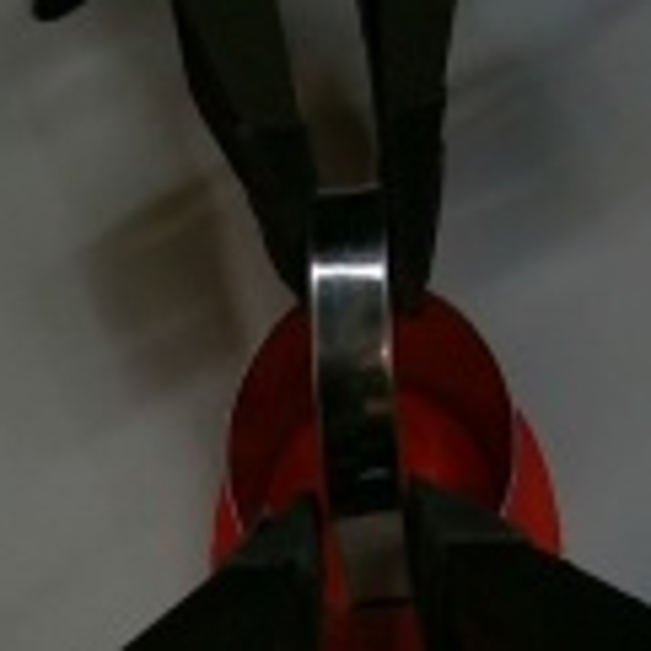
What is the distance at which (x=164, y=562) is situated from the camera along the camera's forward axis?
0.632 ft

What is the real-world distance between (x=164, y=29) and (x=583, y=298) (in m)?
0.152

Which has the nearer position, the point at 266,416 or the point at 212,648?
the point at 212,648

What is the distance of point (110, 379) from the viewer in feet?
0.719

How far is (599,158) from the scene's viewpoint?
22.5 centimetres

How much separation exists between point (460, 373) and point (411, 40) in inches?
2.24

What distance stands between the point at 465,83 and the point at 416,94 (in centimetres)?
9.5

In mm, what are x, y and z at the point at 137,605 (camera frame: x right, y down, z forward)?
(-43, 48, 189)

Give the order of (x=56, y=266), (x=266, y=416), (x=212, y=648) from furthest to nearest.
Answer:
(x=56, y=266), (x=266, y=416), (x=212, y=648)

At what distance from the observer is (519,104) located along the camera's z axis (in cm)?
23.8

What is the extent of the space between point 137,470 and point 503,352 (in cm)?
9.1

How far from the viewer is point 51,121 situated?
26.9cm

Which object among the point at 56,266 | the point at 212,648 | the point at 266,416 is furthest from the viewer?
the point at 56,266

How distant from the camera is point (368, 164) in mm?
239

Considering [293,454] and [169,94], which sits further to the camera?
[169,94]

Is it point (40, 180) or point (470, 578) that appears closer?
point (470, 578)

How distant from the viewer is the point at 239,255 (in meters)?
0.231

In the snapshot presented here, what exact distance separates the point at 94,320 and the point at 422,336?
9.4 cm

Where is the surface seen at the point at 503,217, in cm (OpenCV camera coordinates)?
(4.6, -2.1, 22.1)

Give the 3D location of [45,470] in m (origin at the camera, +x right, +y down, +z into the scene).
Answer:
(-0.071, 0.028, 0.210)

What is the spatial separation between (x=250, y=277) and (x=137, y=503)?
5.5 centimetres

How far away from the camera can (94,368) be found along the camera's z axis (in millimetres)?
222

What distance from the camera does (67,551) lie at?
0.198 metres
